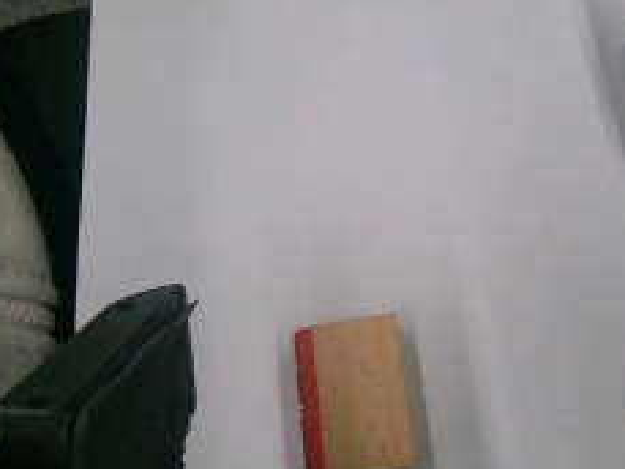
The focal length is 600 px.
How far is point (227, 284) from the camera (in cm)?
16.3
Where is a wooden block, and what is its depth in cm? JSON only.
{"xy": [353, 391], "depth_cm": 13.4}
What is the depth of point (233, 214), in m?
0.169
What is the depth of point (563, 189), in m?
0.165
